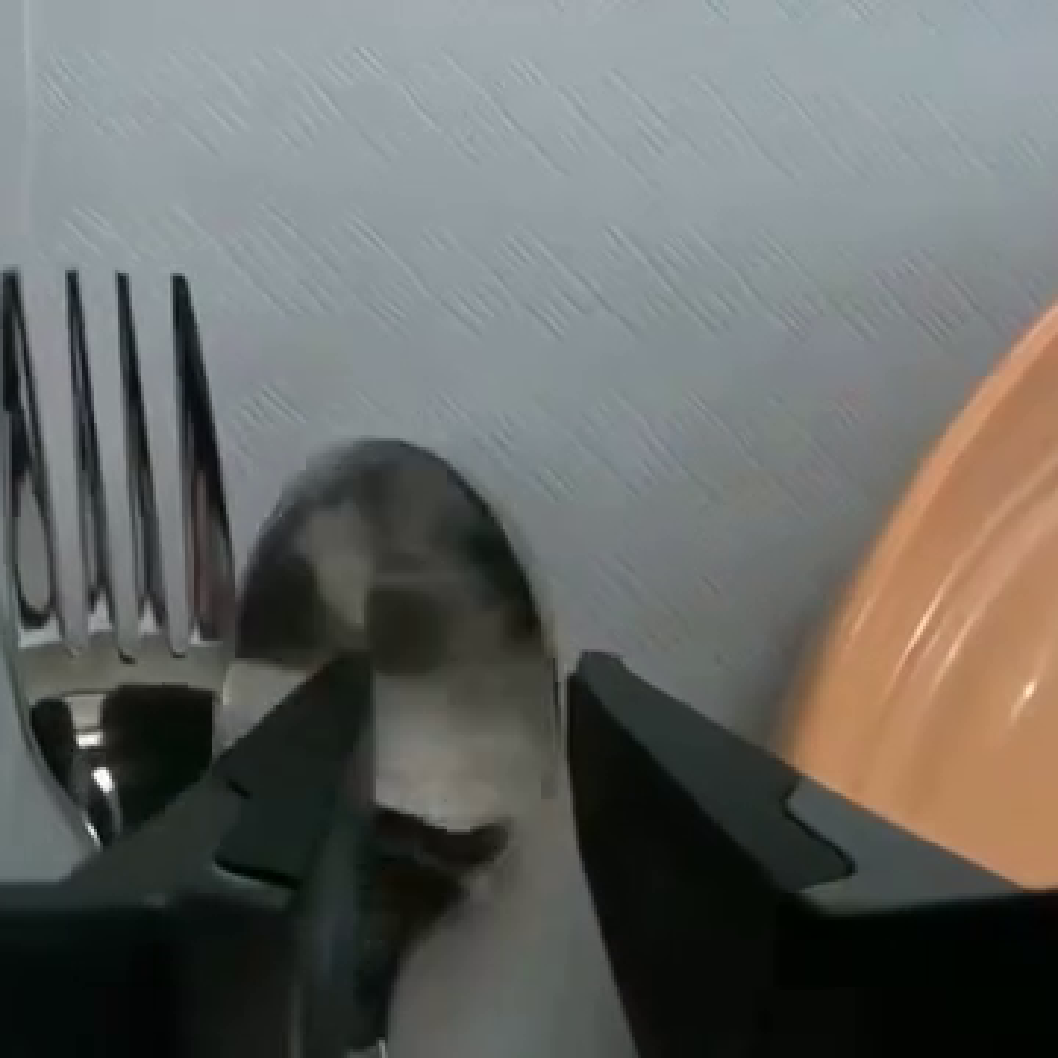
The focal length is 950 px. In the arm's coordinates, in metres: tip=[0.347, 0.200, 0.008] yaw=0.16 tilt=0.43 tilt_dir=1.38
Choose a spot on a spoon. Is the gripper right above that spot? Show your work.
Spoon: at (395, 630)
Where the gripper would land: (464, 688)
Error right in the picture ~ -0.009 m
Error up in the picture ~ 0.008 m
Picture right, in the arm's axes = (cos(yaw), sin(yaw)) = (cos(0.16), sin(0.16)) = (0.987, 0.159)
Picture up, in the arm's axes = (-sin(yaw), cos(yaw)) = (-0.159, 0.987)
Move = error right * picture right + error up * picture up = -0.009 * (0.987, 0.159) + 0.008 * (-0.159, 0.987) = (-0.010, 0.006) m
New position = tip + move = (0.347, 0.200) + (-0.010, 0.006) = (0.337, 0.206) m
Distance to move = sqrt((-0.010)**2 + 0.006**2) = 0.012 m
Lined up (within 0.02 m)? 0.012 < 0.02, so yes
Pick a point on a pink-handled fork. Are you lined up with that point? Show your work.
Pink-handled fork: at (142, 724)
Where the gripper would land: (464, 688)
Error right in the picture ~ -0.041 m
Error up in the picture ~ -0.004 m
Picture right, in the arm's axes = (cos(yaw), sin(yaw)) = (cos(0.16), sin(0.16)) = (0.987, 0.159)
Picture up, in the arm's axes = (-sin(yaw), cos(yaw)) = (-0.159, 0.987)
Move = error right * picture right + error up * picture up = -0.041 * (0.987, 0.159) + (-0.004) * (-0.159, 0.987) = (-0.040, -0.010) m
New position = tip + move = (0.347, 0.200) + (-0.040, -0.010) = (0.307, 0.190) m
Distance to move = sqrt((-0.040)**2 + (-0.010)**2) = 0.041 m
Lined up (within 0.02 m)? 0.041 >= 0.02, so no
